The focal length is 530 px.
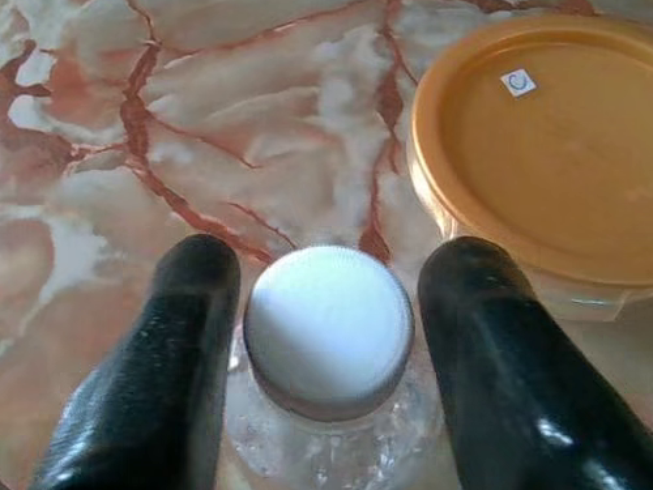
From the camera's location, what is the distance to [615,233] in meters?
0.195

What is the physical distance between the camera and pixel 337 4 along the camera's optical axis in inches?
13.14

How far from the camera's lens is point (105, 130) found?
11.35 inches

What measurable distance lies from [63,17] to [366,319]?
0.341m

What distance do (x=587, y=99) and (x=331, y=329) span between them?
7.40 inches

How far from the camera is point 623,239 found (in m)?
0.194

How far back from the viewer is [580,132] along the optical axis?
0.723ft

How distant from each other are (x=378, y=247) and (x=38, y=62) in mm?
240

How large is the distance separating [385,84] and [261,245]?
12.1cm

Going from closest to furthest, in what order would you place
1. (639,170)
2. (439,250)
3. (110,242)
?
(439,250) < (639,170) < (110,242)

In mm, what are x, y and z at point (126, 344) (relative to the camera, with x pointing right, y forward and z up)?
(-28, 73, -14)

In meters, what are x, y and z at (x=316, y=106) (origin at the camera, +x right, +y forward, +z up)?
(-0.006, 0.294, 0.077)

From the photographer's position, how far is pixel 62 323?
235mm

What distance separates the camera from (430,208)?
0.205 metres

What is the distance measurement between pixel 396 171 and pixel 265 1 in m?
0.154

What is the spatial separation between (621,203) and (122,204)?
223 mm

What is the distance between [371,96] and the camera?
297mm

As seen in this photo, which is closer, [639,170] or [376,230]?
[639,170]

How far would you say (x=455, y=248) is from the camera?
0.357 ft

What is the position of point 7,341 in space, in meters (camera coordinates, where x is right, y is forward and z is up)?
(-0.144, 0.230, -0.044)

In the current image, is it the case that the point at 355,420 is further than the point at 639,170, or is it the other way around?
the point at 639,170

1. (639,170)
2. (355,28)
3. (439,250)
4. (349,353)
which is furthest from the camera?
(355,28)

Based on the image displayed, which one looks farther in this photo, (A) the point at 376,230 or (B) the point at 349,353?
(A) the point at 376,230
